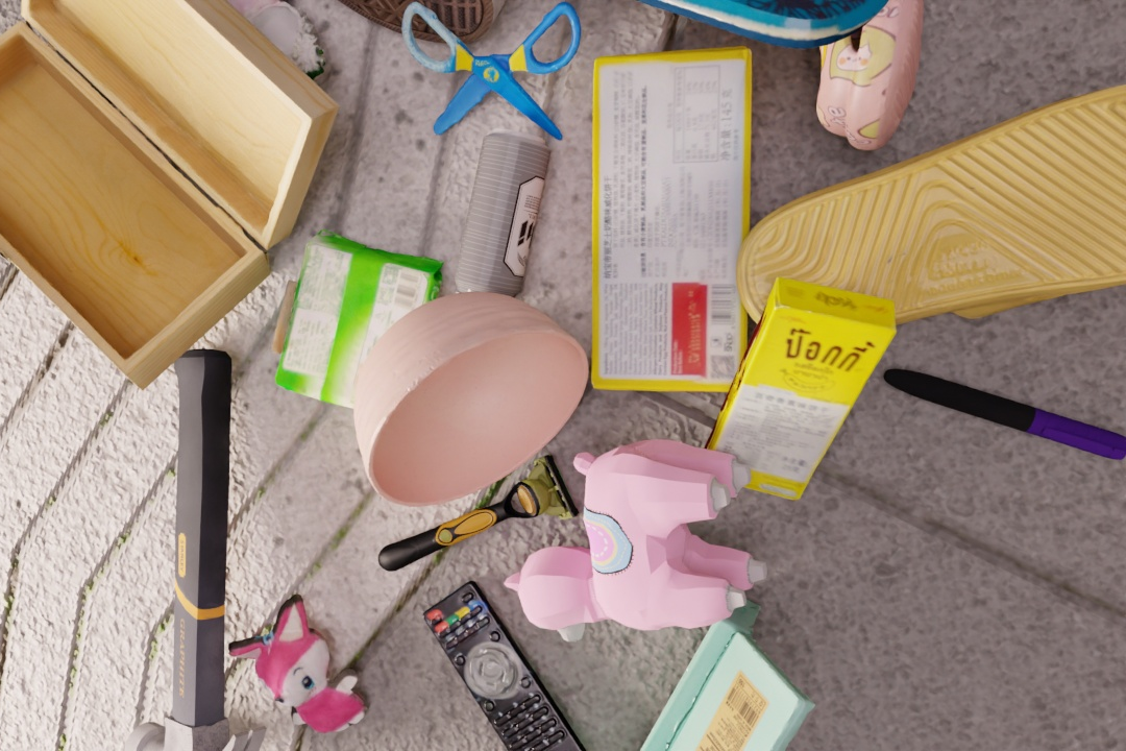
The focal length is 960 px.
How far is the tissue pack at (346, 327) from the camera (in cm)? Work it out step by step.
Opposite edges: (380, 249), (339, 406)
True size ≈ 10.9 cm
Size in pixels = √((380 - 339)² + (406 - 249)²) = 162 px
Depth = focal length · true size / size in pixels = 960 · 10.9 / 162 = 64.6 cm
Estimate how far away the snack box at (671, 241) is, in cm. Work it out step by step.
Opposite edges: (671, 51), (671, 391)
True size ≈ 20.6 cm
Size in pixels = 391 - 51 = 340 px
Depth = focal length · true size / size in pixels = 960 · 20.6 / 340 = 58.2 cm
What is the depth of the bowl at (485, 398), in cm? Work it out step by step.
Opposite edges: (353, 395), (583, 395)
True size ≈ 14.1 cm
Size in pixels = 583 - 353 = 230 px
Depth = focal length · true size / size in pixels = 960 · 14.1 / 230 = 58.9 cm
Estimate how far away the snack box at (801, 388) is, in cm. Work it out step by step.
Opposite edges: (843, 290), (759, 492)
True size ≈ 12.2 cm
Size in pixels = √((843 - 759)² + (492 - 290)²) = 219 px
Depth = focal length · true size / size in pixels = 960 · 12.2 / 219 = 53.5 cm
